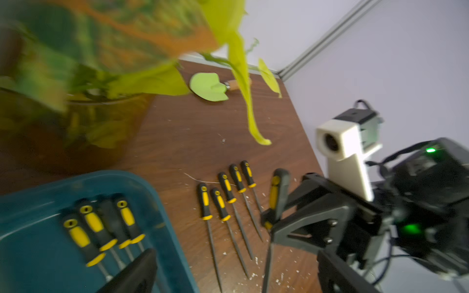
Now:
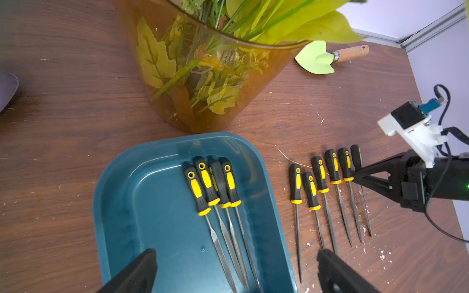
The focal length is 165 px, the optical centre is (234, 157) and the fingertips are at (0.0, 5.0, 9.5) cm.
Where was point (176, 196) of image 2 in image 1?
[54, 250]
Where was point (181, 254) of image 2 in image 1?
out of view
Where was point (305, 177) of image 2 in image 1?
[213, 192]
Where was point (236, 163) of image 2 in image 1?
[133, 197]
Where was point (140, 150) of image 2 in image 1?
out of view
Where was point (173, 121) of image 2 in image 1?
[39, 165]
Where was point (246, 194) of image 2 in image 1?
[150, 226]
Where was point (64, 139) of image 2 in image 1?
out of view
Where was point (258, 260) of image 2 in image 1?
[171, 290]
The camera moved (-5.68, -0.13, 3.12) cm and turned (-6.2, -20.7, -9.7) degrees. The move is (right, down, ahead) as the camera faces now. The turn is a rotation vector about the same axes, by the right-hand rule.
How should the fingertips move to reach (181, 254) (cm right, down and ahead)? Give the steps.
In image 1: out of view, so can't triangulate
Depth by eye: about 20.5 cm
Right of the camera: about -6.7 cm
Down from the camera: about 11.2 cm
Offset = (right, down, depth) - fingertips = (-6.7, 11.2, 20.5) - (0.0, 5.0, 9.5) = (-6.7, 6.2, 11.0) cm
Would closing now pinch that exact spot? no
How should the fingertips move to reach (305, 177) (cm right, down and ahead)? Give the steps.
In image 1: (213, 192)
Lens distortion: small
With the camera's turn undone = (213, 192) rotated by (6.2, 20.7, 9.7) degrees = (269, 175)
Disparity in x = 269 - 305 = -36 px
Pixels from centre = 269 - 234 = 35 px
Depth = (focal length * move right - pixels from centre * move ahead) / disparity = (165 * (-5.68) - 35 * 3.12) / (-36) = (-937.2 - 109.2) / (-36) = -1046.4 / (-36) = 29.1 cm
Right of the camera: about 12.6 cm
Down from the camera: about 3.2 cm
Offset = (right, down, depth) - fingertips = (12.6, 3.2, 29.1) - (0.0, 5.0, 9.5) = (12.6, -1.8, 19.6) cm
Would closing now pinch that exact spot? no
